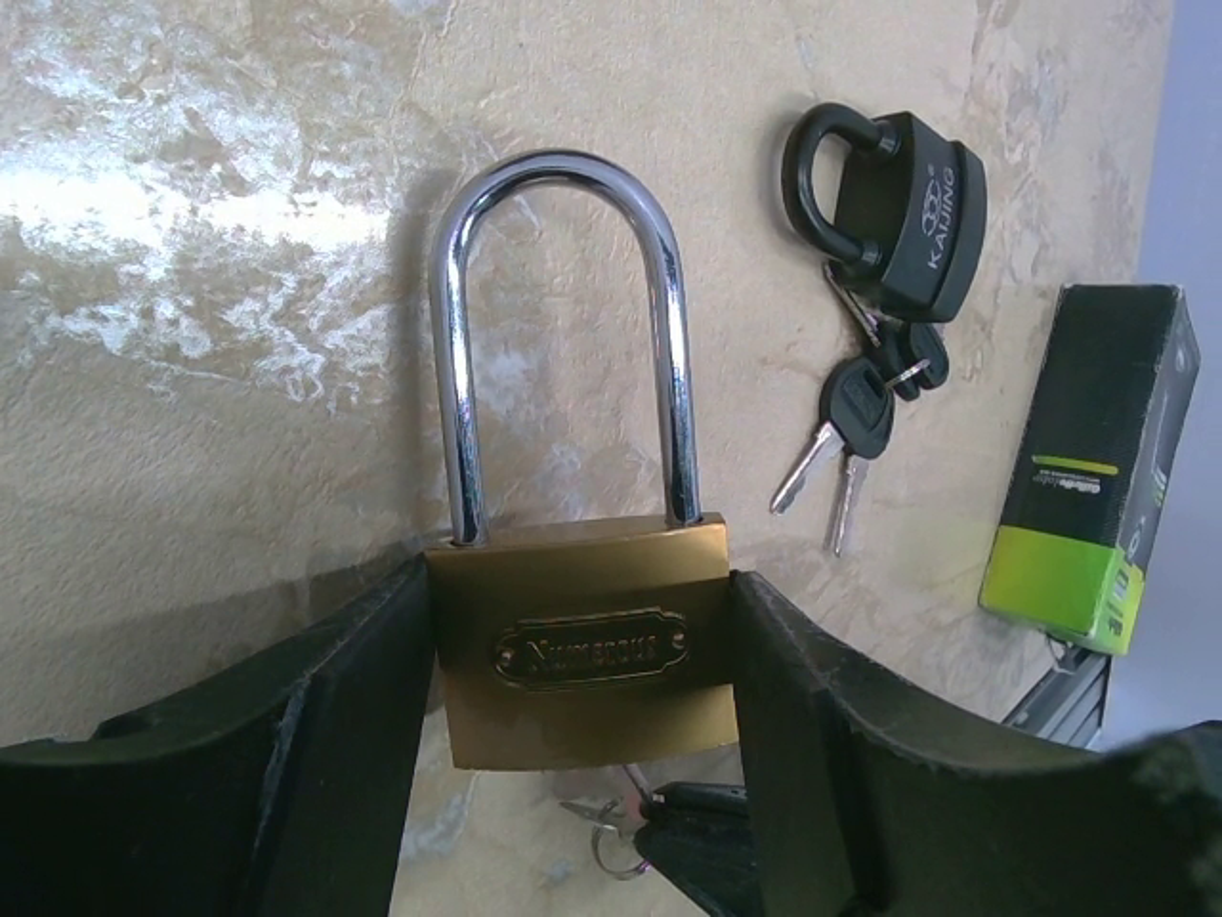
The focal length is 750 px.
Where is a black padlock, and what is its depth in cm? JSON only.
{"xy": [905, 239], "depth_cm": 22.2}
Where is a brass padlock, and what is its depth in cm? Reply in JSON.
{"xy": [583, 640], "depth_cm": 13.6}
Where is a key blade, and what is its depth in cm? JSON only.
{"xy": [825, 447], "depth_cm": 24.7}
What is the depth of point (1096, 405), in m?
0.376
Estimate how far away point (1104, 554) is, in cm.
35.7
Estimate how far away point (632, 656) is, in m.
0.138
